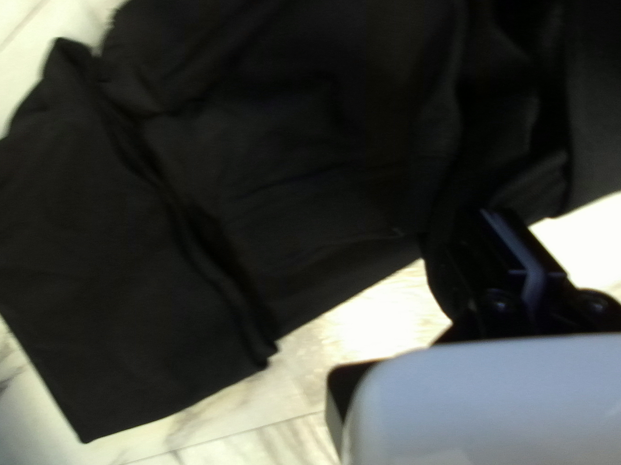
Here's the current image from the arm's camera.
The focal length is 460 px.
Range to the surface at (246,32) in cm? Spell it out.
Twenty-three centimetres.
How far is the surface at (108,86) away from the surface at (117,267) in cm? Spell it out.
Eleven centimetres.
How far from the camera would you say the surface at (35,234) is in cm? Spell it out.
Thirty-one centimetres.
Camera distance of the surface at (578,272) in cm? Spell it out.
Twenty-three centimetres.
